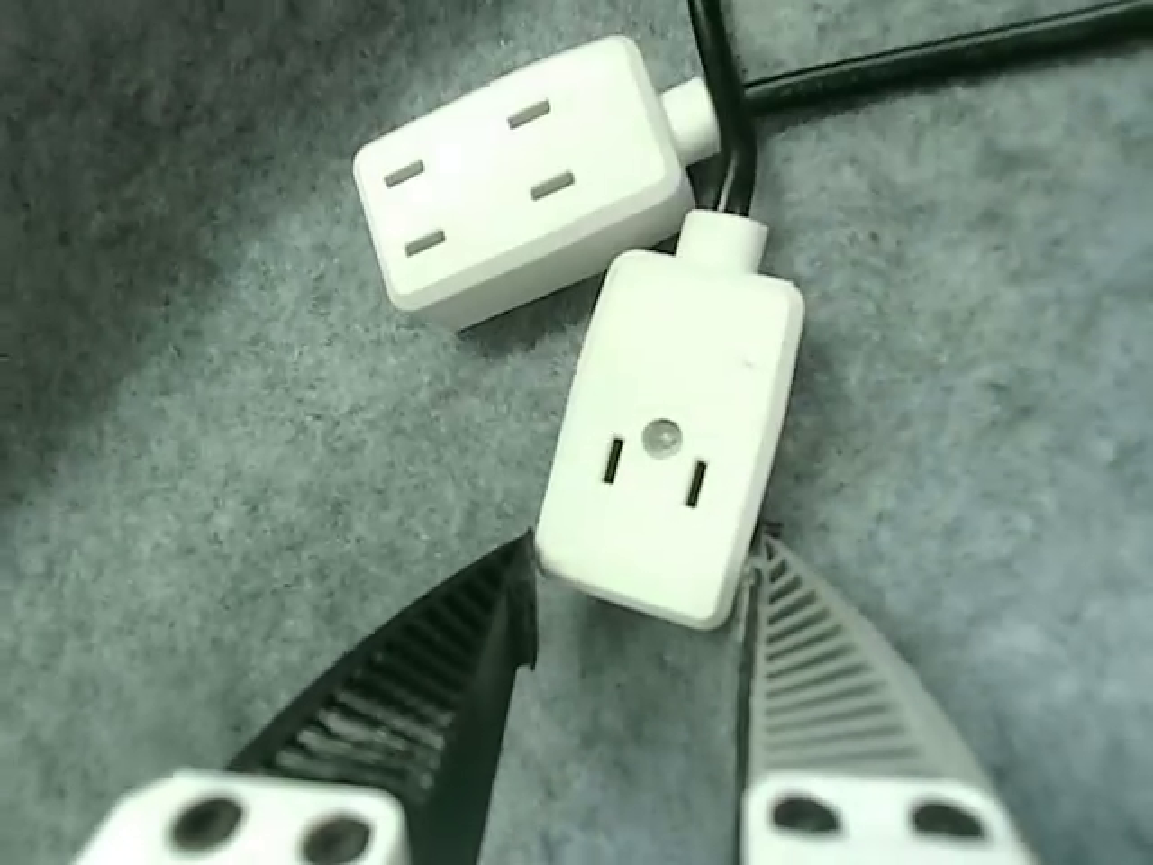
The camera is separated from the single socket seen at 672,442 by 11.1 centimeters.
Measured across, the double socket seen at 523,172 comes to 3.1 centimeters.
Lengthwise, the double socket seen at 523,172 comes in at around 5.3 centimeters.
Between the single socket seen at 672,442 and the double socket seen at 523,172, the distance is 4.4 centimeters.
